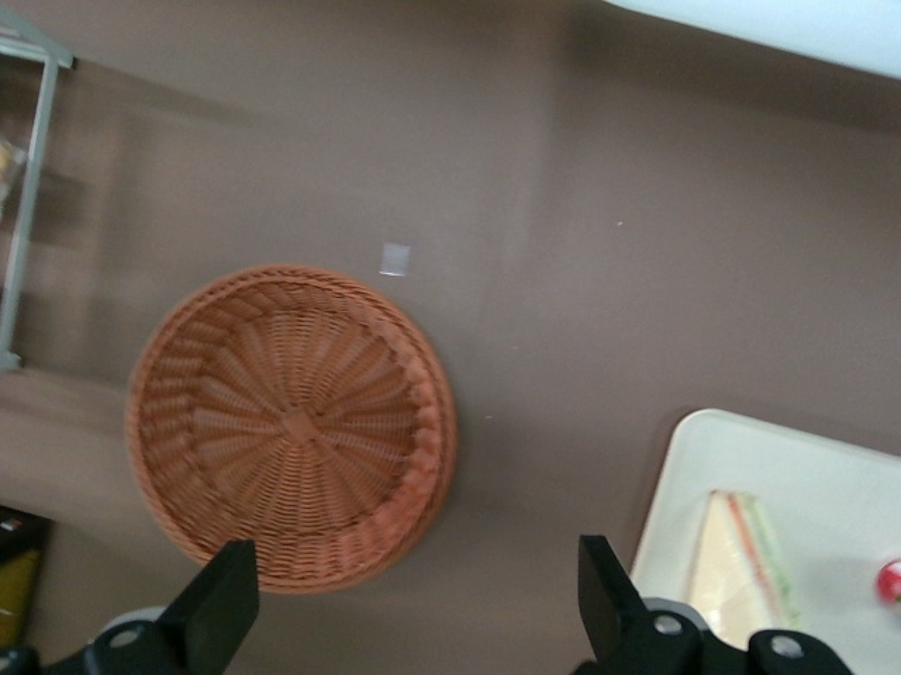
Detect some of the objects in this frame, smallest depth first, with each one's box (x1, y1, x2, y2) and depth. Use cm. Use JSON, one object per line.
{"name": "white tray", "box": [632, 409, 901, 675], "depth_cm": 52.2}
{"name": "brown wicker basket", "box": [127, 266, 456, 593], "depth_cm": 52.7}

